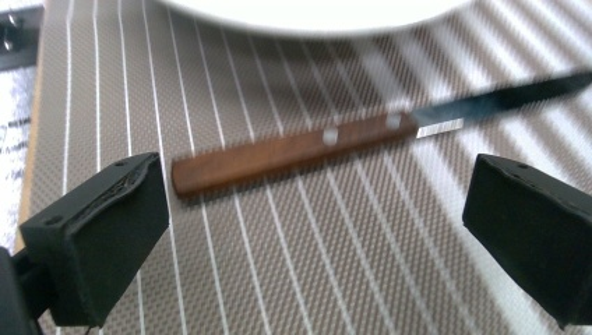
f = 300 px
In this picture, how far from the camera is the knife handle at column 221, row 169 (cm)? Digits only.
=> 11.8
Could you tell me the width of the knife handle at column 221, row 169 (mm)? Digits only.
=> 13
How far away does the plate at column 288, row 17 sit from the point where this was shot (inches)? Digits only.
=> 4.6
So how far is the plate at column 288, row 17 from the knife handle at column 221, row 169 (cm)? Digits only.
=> 6.5
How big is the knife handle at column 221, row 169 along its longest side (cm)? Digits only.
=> 10.3
